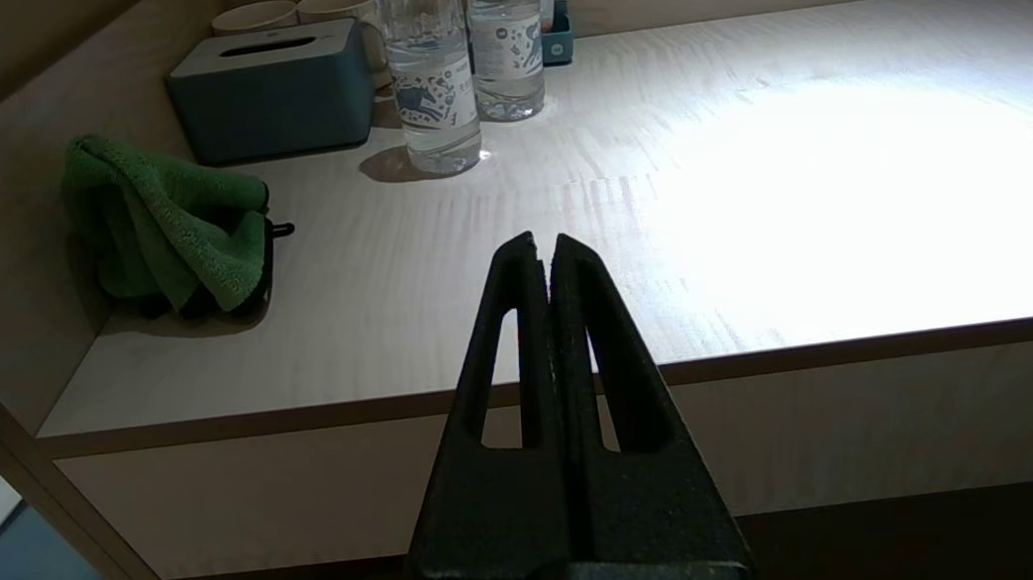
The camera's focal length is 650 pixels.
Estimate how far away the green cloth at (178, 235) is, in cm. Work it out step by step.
Physical span ~ 12.8 cm
Edges: (65, 205), (265, 259)
Span in the image = sqrt((265 - 65)**2 + (259 - 205)**2) = 207 px
Depth = focal length * physical span / span in the image = 650 * 12.8 / 207 = 40.2 cm
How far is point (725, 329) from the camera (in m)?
0.369
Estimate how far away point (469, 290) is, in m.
0.423
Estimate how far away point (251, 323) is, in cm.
42.6
